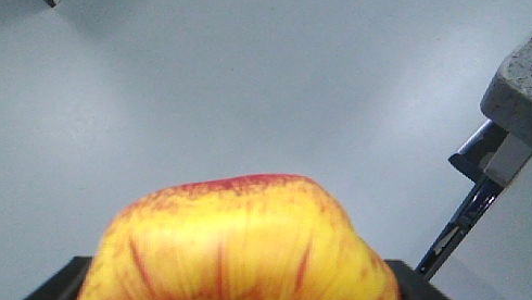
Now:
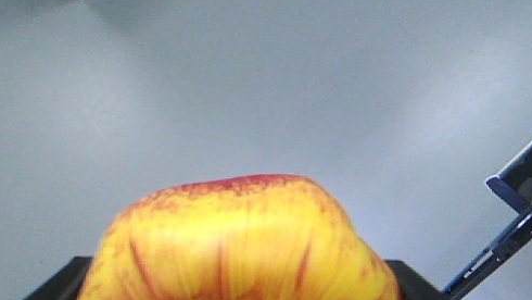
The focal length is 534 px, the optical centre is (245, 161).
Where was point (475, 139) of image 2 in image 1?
[446, 125]
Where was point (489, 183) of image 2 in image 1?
[451, 159]
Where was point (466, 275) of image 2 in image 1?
[437, 252]
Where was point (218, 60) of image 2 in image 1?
[192, 61]
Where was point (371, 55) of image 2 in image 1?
[342, 49]
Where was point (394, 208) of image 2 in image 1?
[372, 196]
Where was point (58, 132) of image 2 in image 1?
[35, 141]
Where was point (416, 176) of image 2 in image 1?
[392, 164]
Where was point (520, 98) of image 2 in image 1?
[488, 82]
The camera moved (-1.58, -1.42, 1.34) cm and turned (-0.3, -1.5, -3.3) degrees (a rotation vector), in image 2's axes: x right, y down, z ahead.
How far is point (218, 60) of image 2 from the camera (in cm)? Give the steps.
In image 1: (192, 61)
Lens distortion: small
Without the rotation = (192, 61) rotated by (0.3, 1.5, 3.3) degrees = (212, 56)
Parallax in x = 212 − 218 = -6 px, too small to triangulate
Depth ≈ 141.8 cm
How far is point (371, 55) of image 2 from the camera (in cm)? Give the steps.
In image 1: (342, 49)
Lens distortion: small
Without the rotation = (342, 49) rotated by (0.3, 1.5, 3.3) degrees = (363, 52)
Parallax in x = 363 − 371 = -8 px, too small to triangulate
Depth ≈ 137.1 cm
